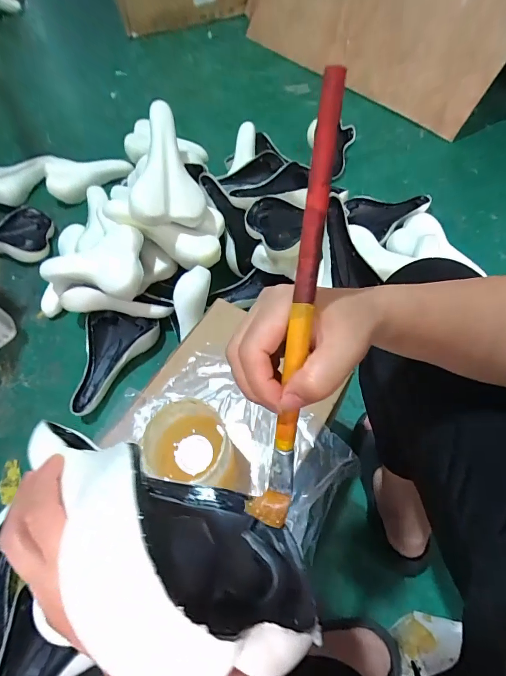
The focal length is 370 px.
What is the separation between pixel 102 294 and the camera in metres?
0.811

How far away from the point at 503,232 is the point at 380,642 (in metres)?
1.004

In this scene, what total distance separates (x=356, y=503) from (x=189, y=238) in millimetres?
624

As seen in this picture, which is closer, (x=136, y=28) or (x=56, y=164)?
(x=56, y=164)

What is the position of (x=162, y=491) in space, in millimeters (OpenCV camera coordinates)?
(-68, 116, 282)

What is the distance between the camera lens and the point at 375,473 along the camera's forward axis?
1.956 ft

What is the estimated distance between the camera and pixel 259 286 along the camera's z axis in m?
0.900

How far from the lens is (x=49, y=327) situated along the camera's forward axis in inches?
34.52

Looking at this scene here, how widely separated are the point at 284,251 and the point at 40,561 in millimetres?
673

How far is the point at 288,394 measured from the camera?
0.746 ft

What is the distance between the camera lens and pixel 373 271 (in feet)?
2.521

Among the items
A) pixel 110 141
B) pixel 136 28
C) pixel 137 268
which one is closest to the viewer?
pixel 137 268

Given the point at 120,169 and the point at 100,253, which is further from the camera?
the point at 120,169

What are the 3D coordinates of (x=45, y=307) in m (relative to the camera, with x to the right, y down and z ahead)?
(-0.492, -0.073, 0.881)

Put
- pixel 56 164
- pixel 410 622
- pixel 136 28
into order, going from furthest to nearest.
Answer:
pixel 136 28 > pixel 56 164 > pixel 410 622

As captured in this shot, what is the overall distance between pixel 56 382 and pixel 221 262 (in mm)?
452

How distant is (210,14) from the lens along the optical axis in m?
1.479

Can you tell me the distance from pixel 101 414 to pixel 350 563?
55.0cm

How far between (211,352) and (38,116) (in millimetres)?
1325

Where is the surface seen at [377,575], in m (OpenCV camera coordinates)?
(0.206, 0.392, 0.616)

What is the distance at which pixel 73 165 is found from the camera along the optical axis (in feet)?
3.595

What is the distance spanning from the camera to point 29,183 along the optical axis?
1060 millimetres

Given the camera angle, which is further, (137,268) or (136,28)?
(136,28)
